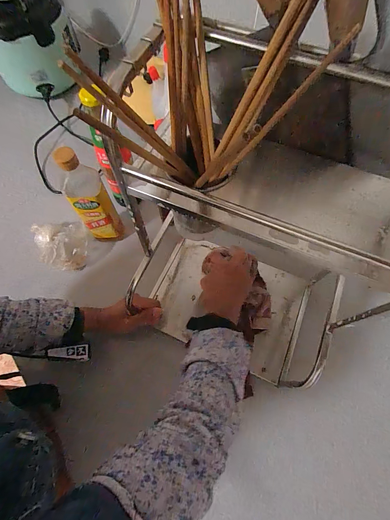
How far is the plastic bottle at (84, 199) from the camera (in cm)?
49.3
